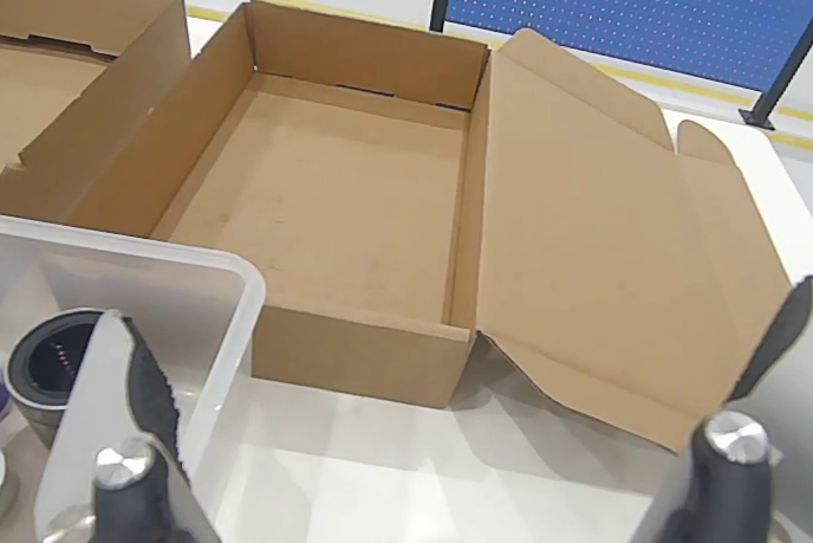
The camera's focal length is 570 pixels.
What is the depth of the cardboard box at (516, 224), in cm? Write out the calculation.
Actual span: about 52.8 cm
Edge pixels: (36, 141), (783, 271)
Apparent span = sqrt((783 - 36)^2 + (271 - 141)^2) = 758 px
Depth = focal length * actual span / apparent span = 570 * 52.8 / 758 = 39.7 cm
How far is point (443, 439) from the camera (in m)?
0.305
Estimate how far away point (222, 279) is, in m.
0.239
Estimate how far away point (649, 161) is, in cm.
48.6
